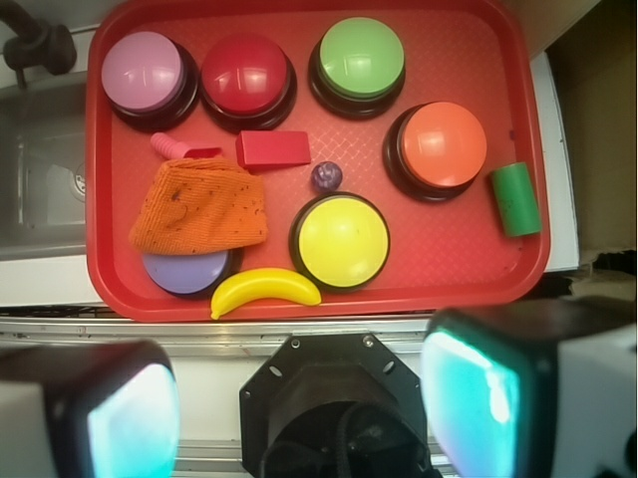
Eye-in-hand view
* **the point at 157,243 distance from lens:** 23 centimetres
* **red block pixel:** 272,150
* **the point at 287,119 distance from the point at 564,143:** 27 centimetres
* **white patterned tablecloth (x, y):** No white patterned tablecloth in view
